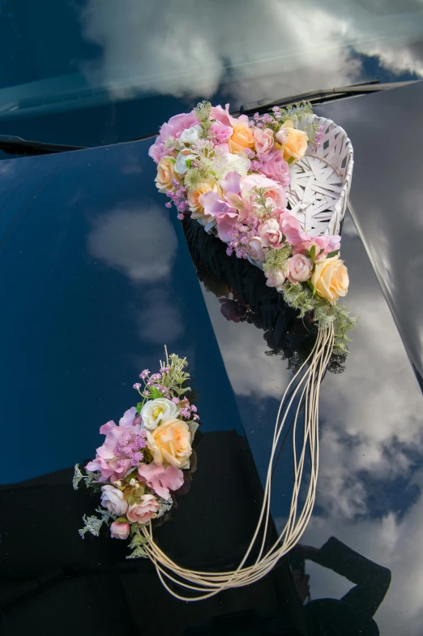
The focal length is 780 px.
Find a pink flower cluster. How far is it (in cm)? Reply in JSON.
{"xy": [143, 452], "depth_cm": 87.7}
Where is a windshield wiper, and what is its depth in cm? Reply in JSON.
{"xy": [319, 96], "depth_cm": 125.0}
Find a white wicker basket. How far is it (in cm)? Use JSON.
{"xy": [318, 180], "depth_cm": 110.4}
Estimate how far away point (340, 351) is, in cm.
97.0
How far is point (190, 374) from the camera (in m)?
0.954
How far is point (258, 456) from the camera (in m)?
0.890
